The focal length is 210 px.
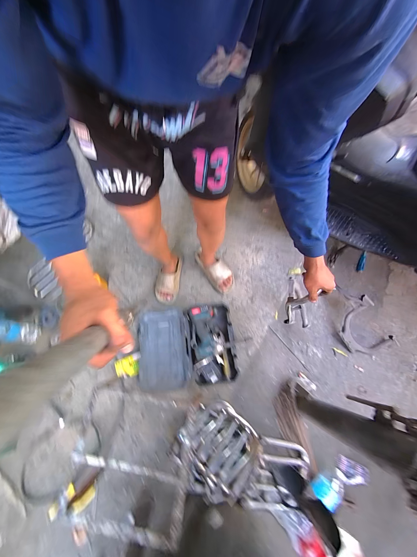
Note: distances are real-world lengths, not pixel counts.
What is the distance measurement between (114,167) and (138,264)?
2.563ft

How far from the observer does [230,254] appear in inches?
49.42

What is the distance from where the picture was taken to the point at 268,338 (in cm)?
107.6

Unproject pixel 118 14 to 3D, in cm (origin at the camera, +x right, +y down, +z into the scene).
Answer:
(-8.0, -23.4, 18.8)

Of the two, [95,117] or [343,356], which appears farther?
[343,356]

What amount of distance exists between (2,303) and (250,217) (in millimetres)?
1502

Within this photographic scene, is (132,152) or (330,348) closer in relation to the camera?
(132,152)

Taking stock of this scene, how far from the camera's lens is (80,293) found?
0.942 ft

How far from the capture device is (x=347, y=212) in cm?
106.0

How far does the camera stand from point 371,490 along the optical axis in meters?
0.890

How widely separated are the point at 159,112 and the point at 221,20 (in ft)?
0.941

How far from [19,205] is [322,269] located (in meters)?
0.593

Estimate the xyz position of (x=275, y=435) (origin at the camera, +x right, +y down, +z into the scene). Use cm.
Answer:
(28.4, 66.6, 90.0)

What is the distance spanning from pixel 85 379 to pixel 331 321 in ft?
4.170

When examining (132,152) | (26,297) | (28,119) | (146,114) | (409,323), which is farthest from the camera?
(26,297)

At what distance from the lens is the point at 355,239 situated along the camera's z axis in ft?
3.371

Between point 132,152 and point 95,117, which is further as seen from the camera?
point 132,152

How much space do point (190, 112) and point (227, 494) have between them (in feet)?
3.854

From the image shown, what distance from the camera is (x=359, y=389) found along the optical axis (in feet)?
3.208

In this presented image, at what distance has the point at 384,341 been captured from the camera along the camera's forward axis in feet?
3.393

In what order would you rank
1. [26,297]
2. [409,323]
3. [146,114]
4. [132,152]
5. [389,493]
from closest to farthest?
[146,114] → [132,152] → [389,493] → [409,323] → [26,297]

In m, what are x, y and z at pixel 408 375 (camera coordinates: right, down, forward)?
(0.941, 0.459, 0.999)

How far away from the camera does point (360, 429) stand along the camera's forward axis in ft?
1.696
